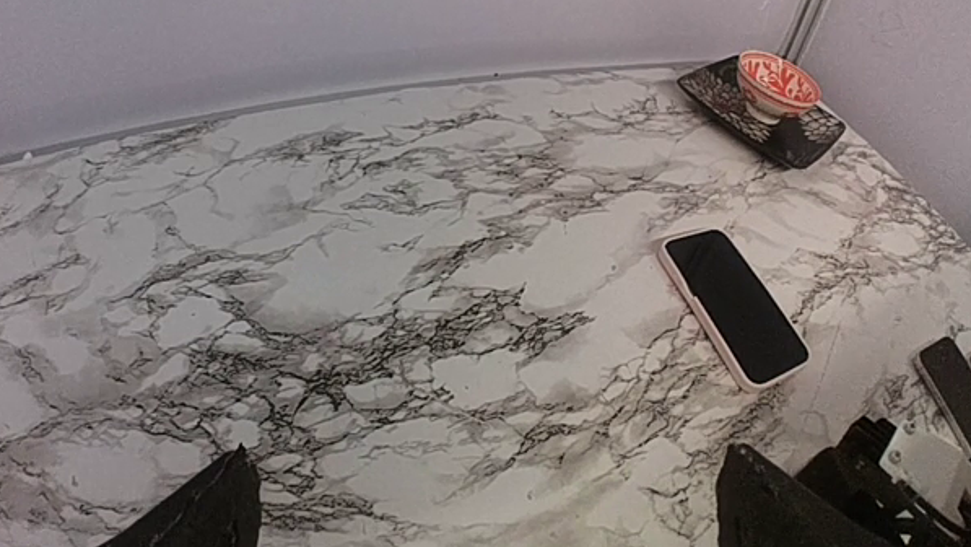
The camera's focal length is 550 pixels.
Input: The phone at pixel (761, 350) — left of the gripper or not? Reply YES or NO.
Output: NO
Input: How far forward, along the gripper's axis, is the phone at pixel (761, 350) from the tips of the jaws? Report lengths in mm. Number only.
Output: 227
